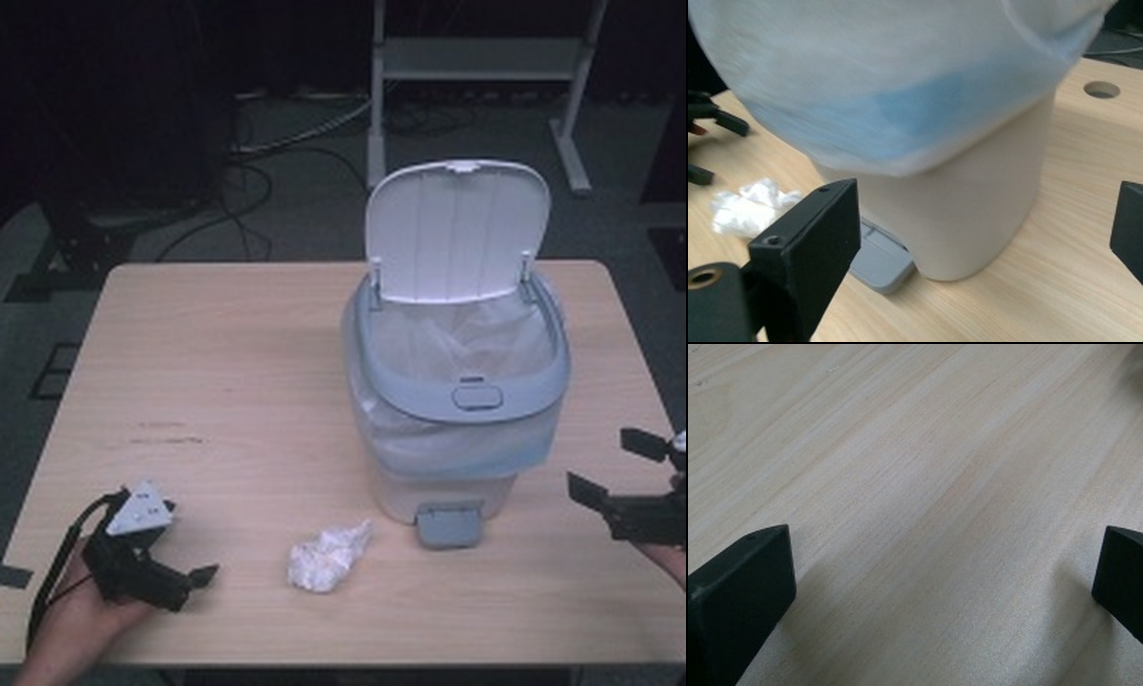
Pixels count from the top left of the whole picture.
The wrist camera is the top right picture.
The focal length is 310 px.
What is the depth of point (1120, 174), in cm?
32.4
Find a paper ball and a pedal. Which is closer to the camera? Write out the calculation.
Paper ball: at (749, 204), depth ≈ 28.7 cm
Pedal: at (876, 259), depth ≈ 24.4 cm
Compare the depths: 24.4 < 28.7
Closer to the camera: pedal
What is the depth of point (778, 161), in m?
0.39
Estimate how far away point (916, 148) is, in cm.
12.3
